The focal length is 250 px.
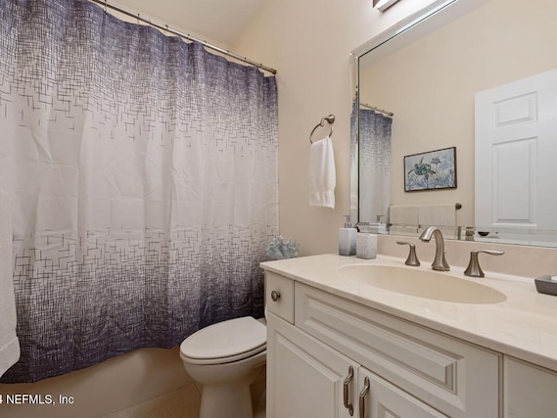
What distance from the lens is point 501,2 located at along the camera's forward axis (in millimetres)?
811

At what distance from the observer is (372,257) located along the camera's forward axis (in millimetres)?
1081

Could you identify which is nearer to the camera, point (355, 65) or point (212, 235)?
point (355, 65)

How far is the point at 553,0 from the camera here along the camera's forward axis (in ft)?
2.35

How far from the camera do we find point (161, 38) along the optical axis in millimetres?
1417

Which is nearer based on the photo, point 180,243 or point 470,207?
point 470,207

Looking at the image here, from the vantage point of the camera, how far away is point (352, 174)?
1282 millimetres

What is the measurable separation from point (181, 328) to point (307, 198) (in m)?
1.04

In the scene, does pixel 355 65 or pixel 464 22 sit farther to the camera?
pixel 355 65

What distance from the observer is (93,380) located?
1.29m

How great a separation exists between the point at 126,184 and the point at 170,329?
817mm

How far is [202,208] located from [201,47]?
0.96 m

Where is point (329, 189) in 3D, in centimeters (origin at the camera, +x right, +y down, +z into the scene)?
(27, -10, 131)

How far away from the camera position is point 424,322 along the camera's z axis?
0.50 meters

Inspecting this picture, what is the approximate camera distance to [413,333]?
530 millimetres

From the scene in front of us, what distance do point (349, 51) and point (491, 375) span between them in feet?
4.55

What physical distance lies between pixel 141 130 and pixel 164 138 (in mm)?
121

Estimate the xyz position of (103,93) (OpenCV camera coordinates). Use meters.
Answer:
(-0.88, -0.58, 1.27)

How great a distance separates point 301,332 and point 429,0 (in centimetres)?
134

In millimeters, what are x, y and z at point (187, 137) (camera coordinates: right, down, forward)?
(-533, -418, 1472)

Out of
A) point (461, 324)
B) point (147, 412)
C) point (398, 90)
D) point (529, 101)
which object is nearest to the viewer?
point (461, 324)

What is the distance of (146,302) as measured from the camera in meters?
1.38

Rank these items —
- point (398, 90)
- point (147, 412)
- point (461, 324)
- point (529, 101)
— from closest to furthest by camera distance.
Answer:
point (461, 324) < point (529, 101) < point (398, 90) < point (147, 412)
